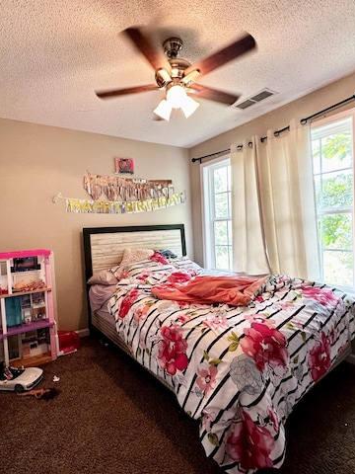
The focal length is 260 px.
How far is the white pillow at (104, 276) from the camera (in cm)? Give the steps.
Edge pixels: (87, 280), (118, 280)
Actual size ≈ 35.3 cm
Apparent size = 118 − 87 = 31 px
Depth = focal length × actual size ÷ apparent size = 260 × 35.3 ÷ 31 = 296.1 cm
